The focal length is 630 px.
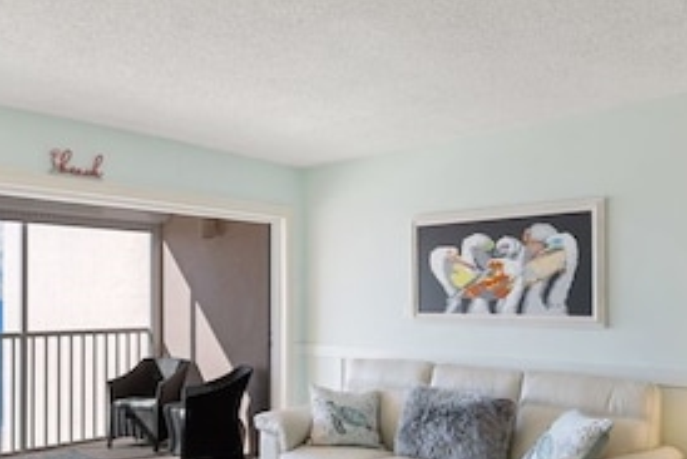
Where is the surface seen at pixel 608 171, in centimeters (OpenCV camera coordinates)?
(146, -30, 359)

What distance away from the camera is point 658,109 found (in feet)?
11.3

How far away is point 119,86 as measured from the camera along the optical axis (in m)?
3.20

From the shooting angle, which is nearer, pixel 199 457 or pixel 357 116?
pixel 357 116

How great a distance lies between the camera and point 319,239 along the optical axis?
5013 mm

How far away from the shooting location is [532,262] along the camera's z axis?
12.5 feet

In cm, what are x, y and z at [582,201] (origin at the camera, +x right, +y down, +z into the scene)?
(134, -13, 364)

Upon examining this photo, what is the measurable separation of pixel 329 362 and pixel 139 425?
208 cm

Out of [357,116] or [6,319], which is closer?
[357,116]

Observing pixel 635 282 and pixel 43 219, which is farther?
pixel 43 219

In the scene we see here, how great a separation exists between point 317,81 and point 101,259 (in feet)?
14.3

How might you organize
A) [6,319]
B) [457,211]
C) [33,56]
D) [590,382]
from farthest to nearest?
[6,319] → [457,211] → [590,382] → [33,56]

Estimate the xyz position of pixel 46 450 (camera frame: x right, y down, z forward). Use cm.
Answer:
(-259, 194, 530)

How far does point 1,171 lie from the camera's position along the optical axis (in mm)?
3433

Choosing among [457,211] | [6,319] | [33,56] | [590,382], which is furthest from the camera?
[6,319]

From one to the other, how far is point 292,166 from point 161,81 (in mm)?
2016

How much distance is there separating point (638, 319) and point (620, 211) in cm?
59

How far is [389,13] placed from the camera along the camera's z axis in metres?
2.43

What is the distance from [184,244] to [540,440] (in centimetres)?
404

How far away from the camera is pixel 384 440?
3.80m

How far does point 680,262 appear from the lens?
10.8ft

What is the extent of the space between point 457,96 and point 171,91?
57.7 inches

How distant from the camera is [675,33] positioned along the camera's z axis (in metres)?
2.62
